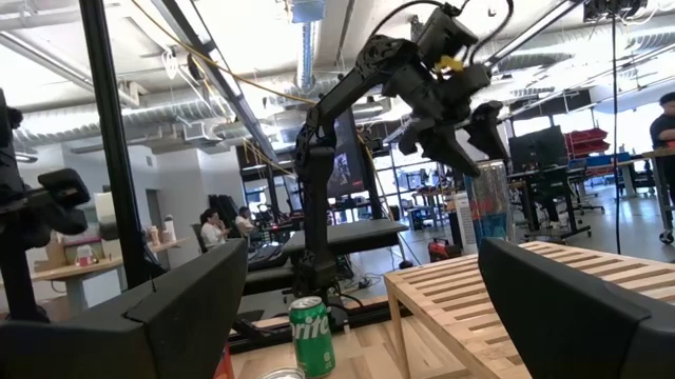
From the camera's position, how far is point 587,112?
17.617 ft

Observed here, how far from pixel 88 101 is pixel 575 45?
6.305 meters

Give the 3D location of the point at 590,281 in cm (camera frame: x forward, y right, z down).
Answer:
(7.3, 5.5, 1.9)

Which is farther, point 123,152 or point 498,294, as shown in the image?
point 123,152

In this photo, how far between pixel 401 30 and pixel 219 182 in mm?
3422

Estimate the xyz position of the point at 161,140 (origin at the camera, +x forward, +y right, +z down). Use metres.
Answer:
(5.241, -2.659, -0.808)

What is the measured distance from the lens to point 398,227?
1228mm

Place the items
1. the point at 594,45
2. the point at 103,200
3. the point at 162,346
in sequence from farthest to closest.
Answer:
the point at 594,45 → the point at 103,200 → the point at 162,346

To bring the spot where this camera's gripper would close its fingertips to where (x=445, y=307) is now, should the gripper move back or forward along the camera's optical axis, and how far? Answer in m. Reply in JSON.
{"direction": "forward", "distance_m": 0.231}

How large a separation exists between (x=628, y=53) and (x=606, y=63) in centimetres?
40.0

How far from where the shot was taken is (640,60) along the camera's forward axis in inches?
195.65

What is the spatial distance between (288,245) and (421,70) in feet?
2.997

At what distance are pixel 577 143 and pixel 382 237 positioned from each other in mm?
4962

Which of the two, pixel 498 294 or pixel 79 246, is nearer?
pixel 498 294

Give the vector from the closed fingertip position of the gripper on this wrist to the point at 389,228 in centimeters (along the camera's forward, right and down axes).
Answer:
(111.3, 18.3, 10.9)

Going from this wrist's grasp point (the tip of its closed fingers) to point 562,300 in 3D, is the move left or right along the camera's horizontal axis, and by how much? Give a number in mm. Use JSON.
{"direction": "right", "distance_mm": 38}

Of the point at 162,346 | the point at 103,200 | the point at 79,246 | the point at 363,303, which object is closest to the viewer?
the point at 162,346

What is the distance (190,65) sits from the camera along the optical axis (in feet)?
12.225

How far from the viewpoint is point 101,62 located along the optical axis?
0.712 meters

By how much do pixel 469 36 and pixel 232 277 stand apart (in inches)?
18.88

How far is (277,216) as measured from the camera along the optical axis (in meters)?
5.063

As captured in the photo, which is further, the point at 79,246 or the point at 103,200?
the point at 103,200

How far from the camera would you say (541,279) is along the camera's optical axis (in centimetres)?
7.9

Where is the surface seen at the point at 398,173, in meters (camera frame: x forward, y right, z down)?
(5.267, 0.963, -0.305)

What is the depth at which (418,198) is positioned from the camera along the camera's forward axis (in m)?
5.320

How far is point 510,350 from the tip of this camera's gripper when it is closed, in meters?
0.196

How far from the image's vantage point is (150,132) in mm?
4813
